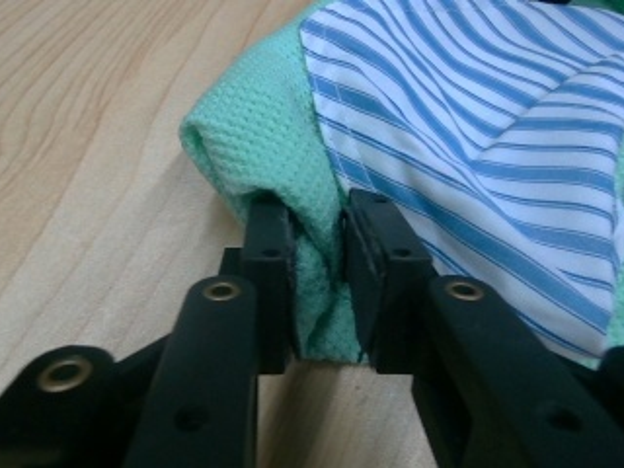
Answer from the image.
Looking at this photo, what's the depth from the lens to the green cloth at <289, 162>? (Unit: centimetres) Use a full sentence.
The distance between the lens and the green cloth at <289, 162> is 9.5 cm.
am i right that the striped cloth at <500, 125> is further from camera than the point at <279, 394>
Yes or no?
yes
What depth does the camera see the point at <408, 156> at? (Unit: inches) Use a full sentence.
From the lens, the point at <408, 156> is about 4.1 in away.
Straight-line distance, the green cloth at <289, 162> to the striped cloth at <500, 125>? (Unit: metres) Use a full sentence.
The distance of the green cloth at <289, 162> from the striped cloth at <500, 125> is about 0.072 m.
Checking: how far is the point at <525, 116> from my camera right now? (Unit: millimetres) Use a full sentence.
The camera is separated from the point at <525, 116> by 130 mm.
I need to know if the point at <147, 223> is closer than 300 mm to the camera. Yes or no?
yes
